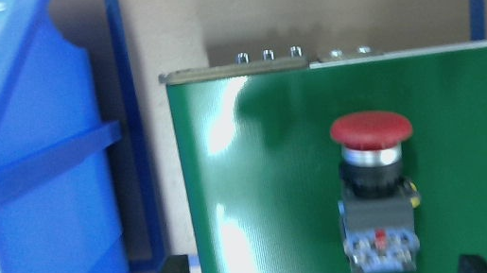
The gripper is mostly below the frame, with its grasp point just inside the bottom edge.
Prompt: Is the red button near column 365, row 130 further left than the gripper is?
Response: Nope.

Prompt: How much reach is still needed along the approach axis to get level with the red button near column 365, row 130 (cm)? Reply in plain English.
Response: The axial distance from the jaws to the red button near column 365, row 130 is 6.8 cm.

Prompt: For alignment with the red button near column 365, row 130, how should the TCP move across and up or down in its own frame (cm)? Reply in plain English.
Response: The alignment correction needed for the red button near column 365, row 130 in the gripper's frame is 2.4 cm to the right and 3.8 cm up.

